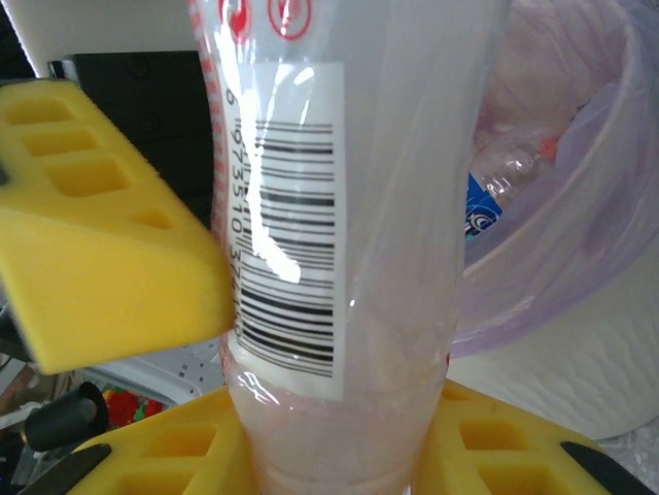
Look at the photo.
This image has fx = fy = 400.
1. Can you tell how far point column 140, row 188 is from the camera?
About 0.065 m
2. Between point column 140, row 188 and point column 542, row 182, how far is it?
About 0.146 m
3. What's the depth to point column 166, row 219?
About 0.062 m
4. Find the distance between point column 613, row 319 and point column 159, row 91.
About 0.249 m
